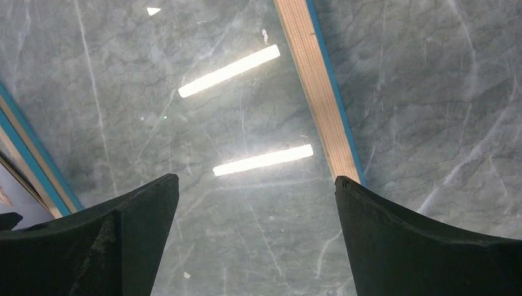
[request] Do I correct left or right to get aligned with the blue bar @ 334,81?
[reply] Right
[request] How far forward of the tool tip is the blue bar @ 334,81, along the tool axis? I need it in inches.
[reply] 2.0 inches
